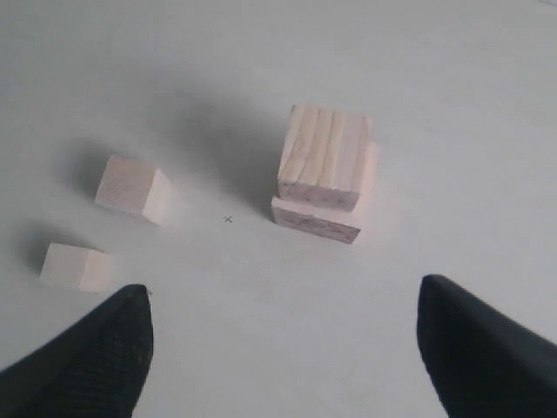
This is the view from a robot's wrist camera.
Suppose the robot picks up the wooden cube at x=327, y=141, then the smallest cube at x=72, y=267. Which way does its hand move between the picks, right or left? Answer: left
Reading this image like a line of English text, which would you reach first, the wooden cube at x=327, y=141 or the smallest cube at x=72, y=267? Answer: the smallest cube
